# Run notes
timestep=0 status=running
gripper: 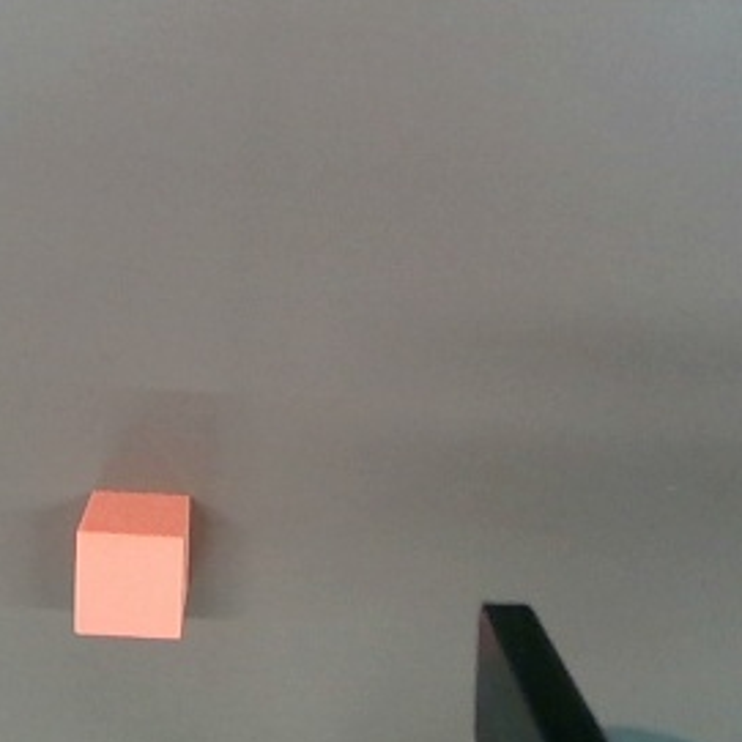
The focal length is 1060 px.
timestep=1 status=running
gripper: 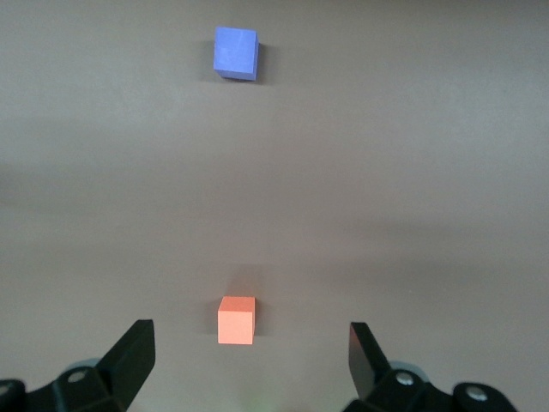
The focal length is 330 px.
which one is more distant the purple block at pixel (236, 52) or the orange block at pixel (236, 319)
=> The orange block sits farther back.
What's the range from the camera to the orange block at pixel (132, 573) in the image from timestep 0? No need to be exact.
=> Roughly 23in.
